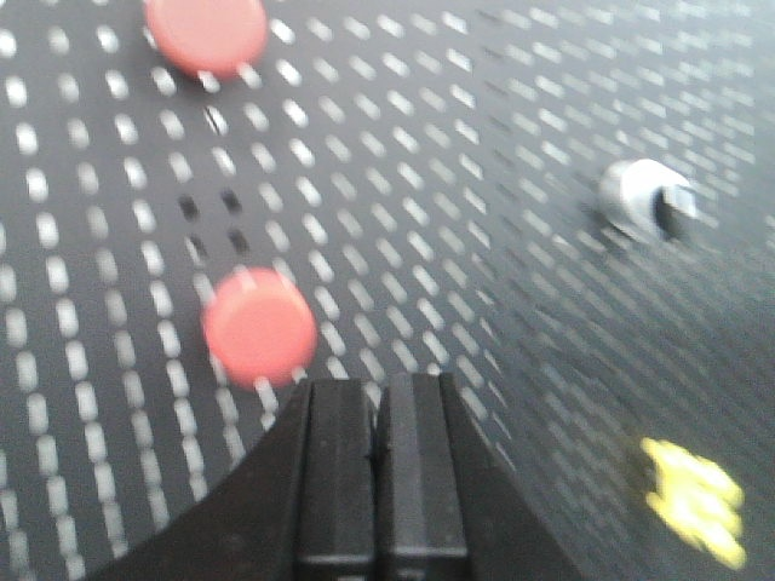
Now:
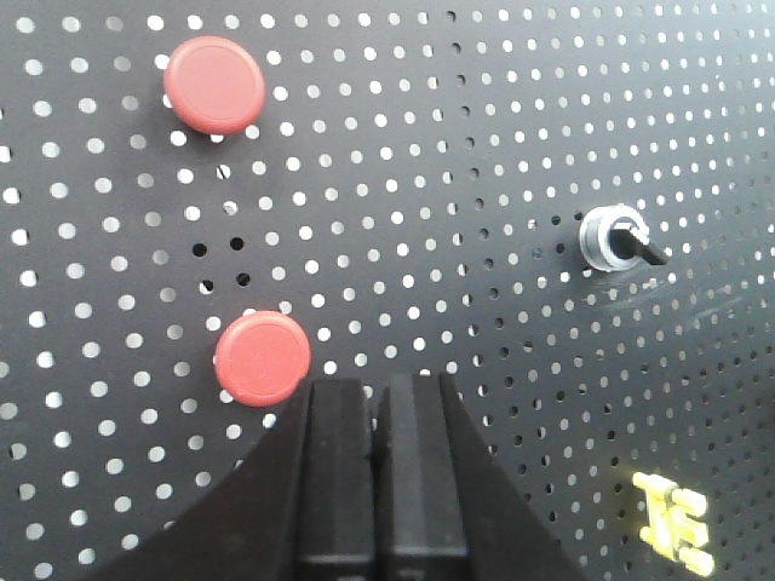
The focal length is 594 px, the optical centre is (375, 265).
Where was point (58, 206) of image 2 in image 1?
[27, 157]
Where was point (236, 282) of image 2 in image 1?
[230, 243]
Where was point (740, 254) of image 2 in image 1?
[770, 213]
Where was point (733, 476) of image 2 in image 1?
[742, 441]
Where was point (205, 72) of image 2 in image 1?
[191, 1]
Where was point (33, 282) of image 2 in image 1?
[2, 243]
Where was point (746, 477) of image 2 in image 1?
[755, 442]
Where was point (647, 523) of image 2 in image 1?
[653, 489]
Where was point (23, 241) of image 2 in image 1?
out of view
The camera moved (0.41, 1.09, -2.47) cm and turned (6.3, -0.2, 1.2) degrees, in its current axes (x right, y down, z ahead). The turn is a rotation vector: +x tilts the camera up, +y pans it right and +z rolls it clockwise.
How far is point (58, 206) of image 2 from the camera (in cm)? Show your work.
In image 1: (27, 157)
Lens distortion: small
Without the rotation = (27, 157) rotated by (-6.3, 0.2, -1.2) degrees = (33, 231)
Shift in x = 33 - 58 = -25 px
Pixels from centre = 33 - 375 = -342 px
Depth = (focal length * move right - pixels from centre * move ahead) / shift = (594 * 0.41 - (-342) * (-2.47)) / (-25) = (243.54 - 844.74) / (-25) = -601.2 / (-25) = 24.0 cm
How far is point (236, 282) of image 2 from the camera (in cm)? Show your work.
In image 1: (230, 243)
Lens distortion: small
Without the rotation = (230, 243) rotated by (-6.3, 0.2, -1.2) degrees = (232, 311)
Shift in y = 311 - 282 = 29 px
Pixels from centre = 311 - 265 = 46 px
Depth = (focal length * move down - pixels from centre * move ahead) / shift = (594 * 1.09 - 46 * (-2.47)) / 29 = (647.46 - (-113.62)) / 29 = 761.08 / 29 = 26.2 cm
